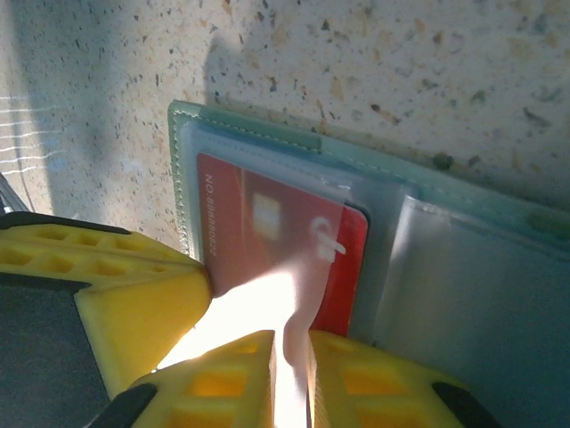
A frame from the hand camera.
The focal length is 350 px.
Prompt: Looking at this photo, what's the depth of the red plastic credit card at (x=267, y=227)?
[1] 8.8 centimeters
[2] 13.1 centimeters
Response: [1] 8.8 centimeters

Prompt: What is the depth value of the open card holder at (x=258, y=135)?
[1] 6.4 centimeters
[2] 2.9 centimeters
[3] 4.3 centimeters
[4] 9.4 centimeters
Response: [4] 9.4 centimeters

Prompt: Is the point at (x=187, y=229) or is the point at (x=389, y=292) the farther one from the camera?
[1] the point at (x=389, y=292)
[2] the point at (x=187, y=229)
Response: [2] the point at (x=187, y=229)

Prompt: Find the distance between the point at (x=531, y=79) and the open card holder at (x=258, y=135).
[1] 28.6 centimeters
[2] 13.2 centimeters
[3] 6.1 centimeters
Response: [3] 6.1 centimeters

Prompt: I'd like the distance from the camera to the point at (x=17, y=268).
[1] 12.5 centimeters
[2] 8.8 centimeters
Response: [2] 8.8 centimeters

